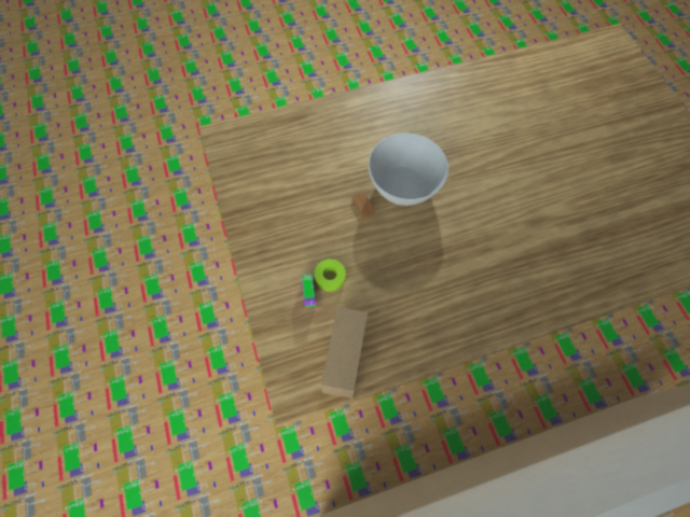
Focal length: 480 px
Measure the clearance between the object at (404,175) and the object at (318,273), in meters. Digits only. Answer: 0.184
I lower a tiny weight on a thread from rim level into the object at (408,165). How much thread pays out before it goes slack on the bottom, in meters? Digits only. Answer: 0.085
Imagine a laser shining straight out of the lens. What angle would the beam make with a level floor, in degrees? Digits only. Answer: 66
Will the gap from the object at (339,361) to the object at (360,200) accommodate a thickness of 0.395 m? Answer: No
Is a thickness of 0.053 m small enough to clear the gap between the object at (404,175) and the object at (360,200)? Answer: No
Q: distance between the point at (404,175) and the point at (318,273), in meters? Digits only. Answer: 0.343
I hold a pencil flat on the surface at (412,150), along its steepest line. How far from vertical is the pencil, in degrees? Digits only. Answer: 24
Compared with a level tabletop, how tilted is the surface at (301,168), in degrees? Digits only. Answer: 0
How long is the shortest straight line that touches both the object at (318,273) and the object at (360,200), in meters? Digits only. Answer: 0.132
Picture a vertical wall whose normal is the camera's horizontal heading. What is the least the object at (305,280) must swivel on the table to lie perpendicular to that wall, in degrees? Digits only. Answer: 10
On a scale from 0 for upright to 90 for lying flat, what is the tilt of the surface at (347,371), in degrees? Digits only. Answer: 90
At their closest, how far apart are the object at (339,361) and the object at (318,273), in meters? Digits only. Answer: 0.068
